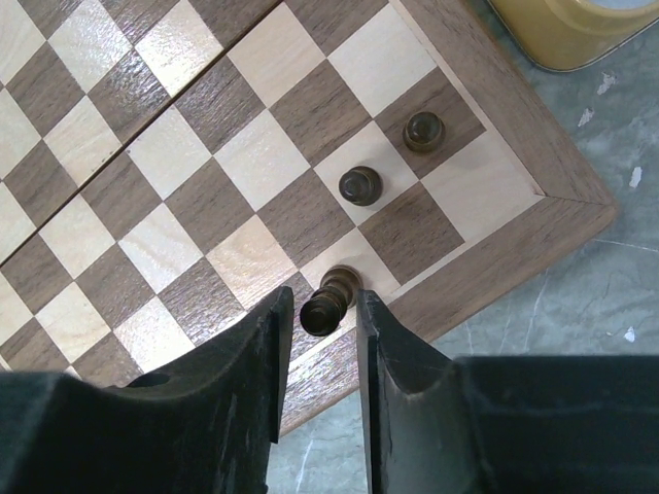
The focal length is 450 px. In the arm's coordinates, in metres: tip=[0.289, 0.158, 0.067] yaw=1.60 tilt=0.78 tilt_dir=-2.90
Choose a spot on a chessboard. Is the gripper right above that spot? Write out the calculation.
Chessboard: at (210, 218)
Spot straight below the gripper: (324, 300)
Gap right in the image ≈ -0.058 m
Gap up in the image ≈ 0.025 m
Image right, in the arm's axes = (cos(yaw), sin(yaw)) = (cos(1.60), sin(1.60)) = (-0.029, 1.000)
Image up, in the arm's axes = (-sin(yaw), cos(yaw)) = (-1.000, -0.029)
Move = gap right × image right + gap up × image up = -0.058 × (-0.029, 1.000) + 0.025 × (-1.000, -0.029) = (-0.023, -0.059) m
Goal = tip + move = (0.289, 0.158) + (-0.023, -0.059) = (0.266, 0.099) m
Distance to move = √((-0.023)² + (-0.059)²) = 0.063 m
Lined up (within 0.02 m)? 0.063 ≥ 0.02, so no
